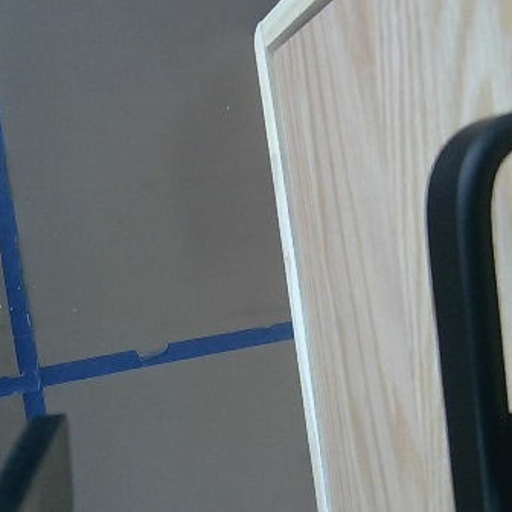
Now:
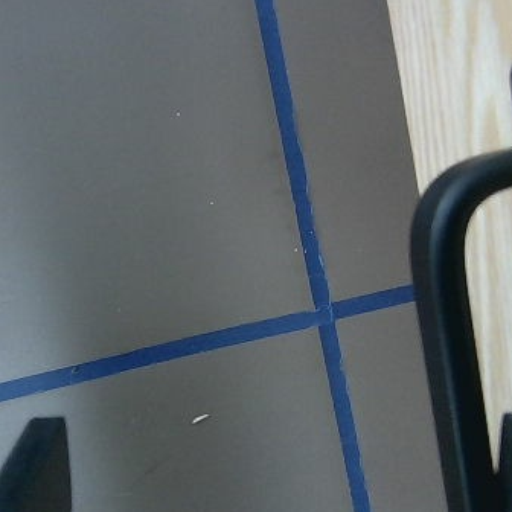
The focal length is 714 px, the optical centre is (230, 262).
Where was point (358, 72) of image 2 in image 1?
[80, 118]
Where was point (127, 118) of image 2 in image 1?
out of view
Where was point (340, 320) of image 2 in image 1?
[48, 388]
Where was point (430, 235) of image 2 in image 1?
moved
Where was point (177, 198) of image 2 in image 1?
out of view
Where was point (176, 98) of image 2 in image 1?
out of view
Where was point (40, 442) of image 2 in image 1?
on the gripper
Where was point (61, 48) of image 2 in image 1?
out of view
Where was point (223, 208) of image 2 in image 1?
out of view
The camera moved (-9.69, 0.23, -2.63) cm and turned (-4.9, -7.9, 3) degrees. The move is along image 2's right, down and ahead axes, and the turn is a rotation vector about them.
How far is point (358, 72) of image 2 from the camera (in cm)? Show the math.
Same point in image 1: (80, 118)
Lens distortion: small
With the camera's turn undone = (80, 118) rotated by (4.9, 7.9, -3) degrees = (170, 62)
Shift in x = 170 - 358 = -188 px
Pixels from centre = 170 - 230 = -60 px
Depth = (focal length * move right - pixels from centre * move ahead) / shift = (714 * (-9.69) - (-60) * (-2.63)) / (-188) = (-6918.66 - 157.8) / (-188) = -7076.46 / (-188) = 37.6 cm
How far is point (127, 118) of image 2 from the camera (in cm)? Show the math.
Same point in image 1: out of view, so can't triangulate
Depth: about 36.6 cm
